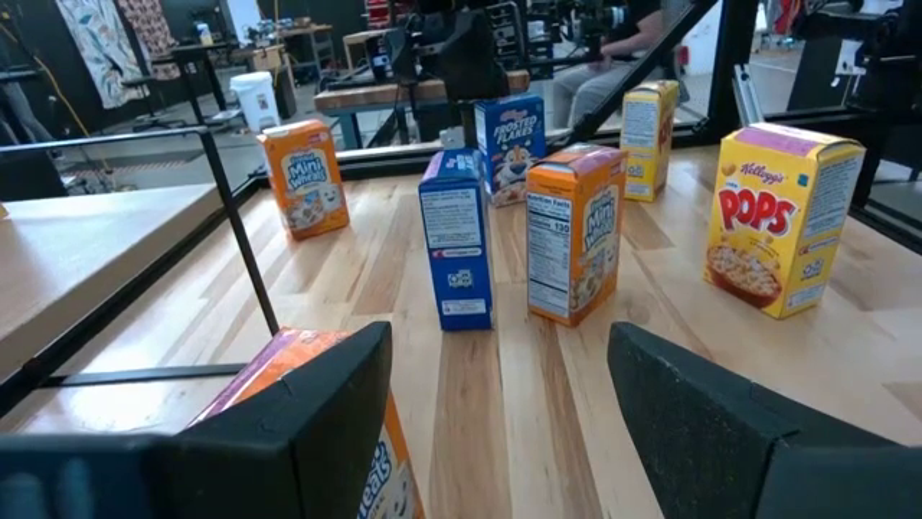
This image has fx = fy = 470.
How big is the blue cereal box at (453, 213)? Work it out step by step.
Physical span ≈ 13.9 cm
Endpoints: (449, 150), (462, 329)
Span in the image = sqrt((462 - 449)^2 + (329 - 150)^2) = 179 px
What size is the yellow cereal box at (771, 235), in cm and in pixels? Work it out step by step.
Physical span ≈ 12.9 cm
Endpoints: (754, 305), (798, 130)
Span in the image = sqrt((798 - 754)^2 + (305 - 130)^2) = 180 px
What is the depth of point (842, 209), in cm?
30.9
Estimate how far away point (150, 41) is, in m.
4.236
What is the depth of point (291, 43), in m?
5.117
